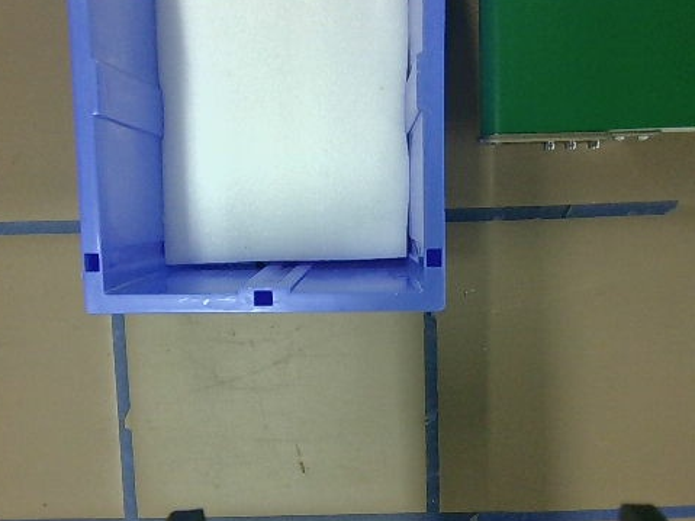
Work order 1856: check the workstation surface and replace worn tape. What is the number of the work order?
Work order 1856
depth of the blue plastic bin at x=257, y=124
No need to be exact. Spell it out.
eighteen inches
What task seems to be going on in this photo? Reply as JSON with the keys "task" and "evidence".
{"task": "probably picking from or placing into a bin", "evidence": "an open bin with a pale pad inside and no loose items in view"}
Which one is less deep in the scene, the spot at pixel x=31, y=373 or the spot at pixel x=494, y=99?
the spot at pixel x=494, y=99
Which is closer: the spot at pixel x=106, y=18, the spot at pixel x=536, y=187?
the spot at pixel x=106, y=18
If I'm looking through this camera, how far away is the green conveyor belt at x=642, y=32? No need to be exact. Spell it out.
sixteen inches
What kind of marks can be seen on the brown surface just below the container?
It has faint dark scuffs and a few small specks.
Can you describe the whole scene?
The view looks down on a brown surface with strips of blue tape across it. An open blue plastic bin holding a white, foam-like pad sits at the top, and part of a flat green object with a metal edge is at the upper right. Small dark shapes poke in at the bottom edge.
